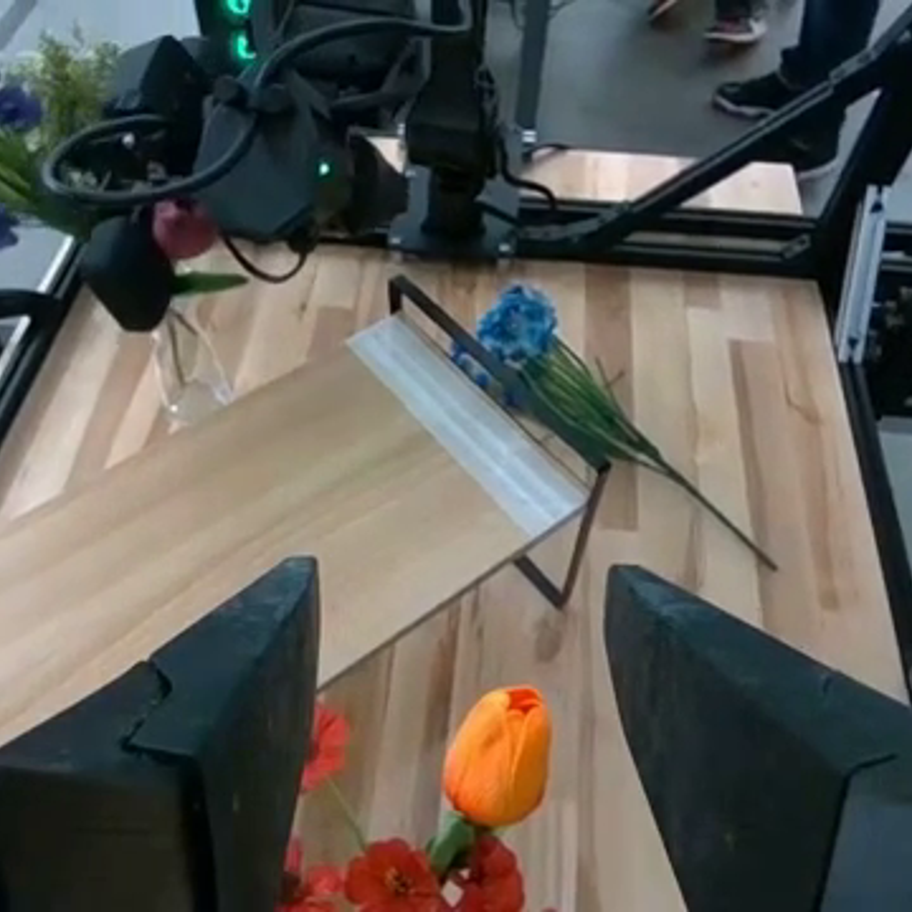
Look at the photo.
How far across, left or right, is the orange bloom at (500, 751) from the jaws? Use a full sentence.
The lateral shift required before the jaws line up with the orange bloom at (500, 751) is 2.1 centimetres to the right.
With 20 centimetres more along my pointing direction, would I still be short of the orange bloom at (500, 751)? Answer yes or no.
No
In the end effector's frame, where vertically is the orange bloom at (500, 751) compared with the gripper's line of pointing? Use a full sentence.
In the gripper frame, the vertical correction needed to align with the orange bloom at (500, 751) is 11.6 centimetres down.
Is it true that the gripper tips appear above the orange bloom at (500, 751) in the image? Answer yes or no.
Yes.
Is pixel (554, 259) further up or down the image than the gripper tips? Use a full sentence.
Pixel (554, 259) is further up in the image.
